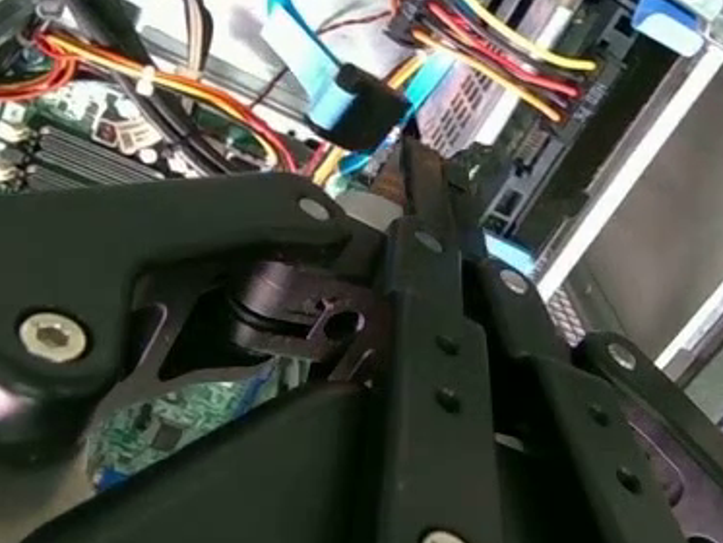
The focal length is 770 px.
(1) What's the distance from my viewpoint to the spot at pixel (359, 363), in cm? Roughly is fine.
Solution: 10
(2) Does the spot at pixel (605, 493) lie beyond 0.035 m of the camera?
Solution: yes
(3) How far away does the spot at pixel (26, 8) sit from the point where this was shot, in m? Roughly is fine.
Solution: 0.29
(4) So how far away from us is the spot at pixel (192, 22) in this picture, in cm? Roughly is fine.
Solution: 27
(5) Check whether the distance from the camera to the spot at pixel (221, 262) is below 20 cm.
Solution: yes
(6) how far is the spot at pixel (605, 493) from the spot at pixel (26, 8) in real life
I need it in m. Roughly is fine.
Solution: 0.29
